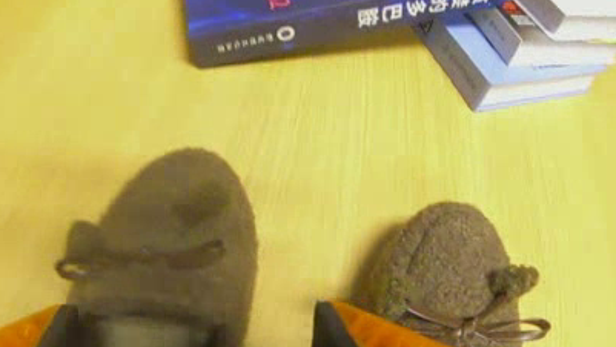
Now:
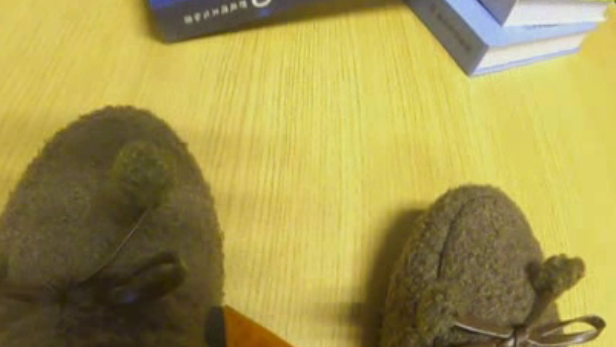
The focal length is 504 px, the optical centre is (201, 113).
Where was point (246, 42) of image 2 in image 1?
[271, 71]
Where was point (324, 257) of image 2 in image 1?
[319, 257]
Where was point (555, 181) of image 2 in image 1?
[543, 208]
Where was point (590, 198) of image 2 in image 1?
[577, 226]
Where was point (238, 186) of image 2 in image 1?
[251, 195]
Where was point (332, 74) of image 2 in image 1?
[345, 102]
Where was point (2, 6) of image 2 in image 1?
[60, 27]
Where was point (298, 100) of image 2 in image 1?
[312, 123]
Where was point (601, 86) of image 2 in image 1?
[604, 123]
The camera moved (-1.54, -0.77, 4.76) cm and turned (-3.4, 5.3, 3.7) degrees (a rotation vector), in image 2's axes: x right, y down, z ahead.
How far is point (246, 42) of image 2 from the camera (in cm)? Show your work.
In image 1: (271, 71)
Lens distortion: too large to triangulate
Depth by eye ≈ 34.5 cm
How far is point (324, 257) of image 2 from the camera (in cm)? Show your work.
In image 1: (319, 257)
Lens distortion: too large to triangulate
Depth by eye ≈ 24.3 cm
